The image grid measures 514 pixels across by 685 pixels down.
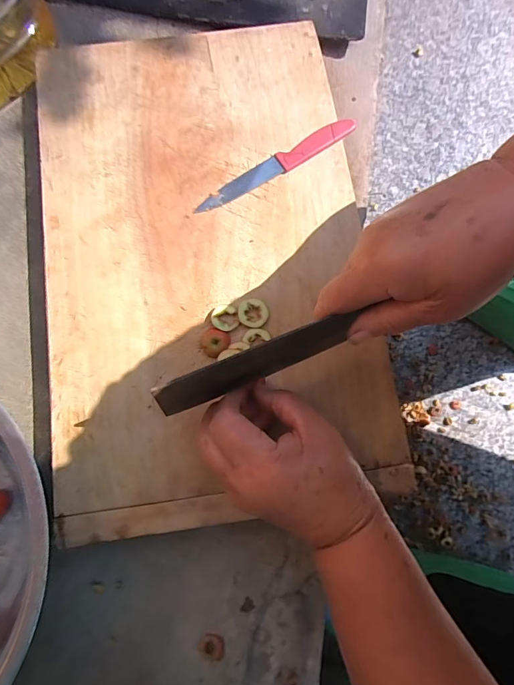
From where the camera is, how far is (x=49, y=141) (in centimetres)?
35.4

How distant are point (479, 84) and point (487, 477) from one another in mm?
638

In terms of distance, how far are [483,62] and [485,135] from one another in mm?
149

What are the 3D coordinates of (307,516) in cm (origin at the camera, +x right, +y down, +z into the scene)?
(3.2, 10.8, 23.8)

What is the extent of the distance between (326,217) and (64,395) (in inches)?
10.76

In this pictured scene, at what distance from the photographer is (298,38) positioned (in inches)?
15.21

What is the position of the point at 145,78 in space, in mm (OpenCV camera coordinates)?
(-108, -256, 370)

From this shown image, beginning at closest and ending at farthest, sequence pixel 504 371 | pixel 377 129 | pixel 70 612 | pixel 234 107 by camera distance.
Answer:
pixel 70 612, pixel 234 107, pixel 504 371, pixel 377 129

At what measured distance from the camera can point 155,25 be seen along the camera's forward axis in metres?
0.420

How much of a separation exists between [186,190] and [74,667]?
40.8 centimetres

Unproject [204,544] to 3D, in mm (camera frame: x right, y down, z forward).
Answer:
(-43, 166, 316)

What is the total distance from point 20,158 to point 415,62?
0.655 m

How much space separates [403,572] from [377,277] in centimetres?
17.3

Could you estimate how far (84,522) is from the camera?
292mm

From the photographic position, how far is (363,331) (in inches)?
9.47

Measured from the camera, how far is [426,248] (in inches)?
7.77

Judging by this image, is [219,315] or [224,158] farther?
[224,158]

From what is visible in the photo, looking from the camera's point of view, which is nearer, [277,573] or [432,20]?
[277,573]

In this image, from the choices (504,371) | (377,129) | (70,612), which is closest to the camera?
(70,612)

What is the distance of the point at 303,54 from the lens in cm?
38.3

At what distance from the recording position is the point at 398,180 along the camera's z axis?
2.007 feet

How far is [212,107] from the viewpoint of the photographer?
1.211 ft

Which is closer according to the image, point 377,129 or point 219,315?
point 219,315
